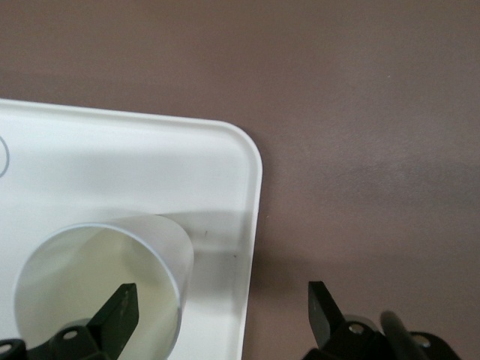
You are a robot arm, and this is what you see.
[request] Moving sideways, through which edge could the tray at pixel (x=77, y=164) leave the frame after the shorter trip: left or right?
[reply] left
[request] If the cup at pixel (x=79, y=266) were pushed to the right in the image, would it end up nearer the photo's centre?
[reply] yes
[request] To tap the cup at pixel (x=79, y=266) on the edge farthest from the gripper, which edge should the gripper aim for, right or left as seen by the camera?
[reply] left
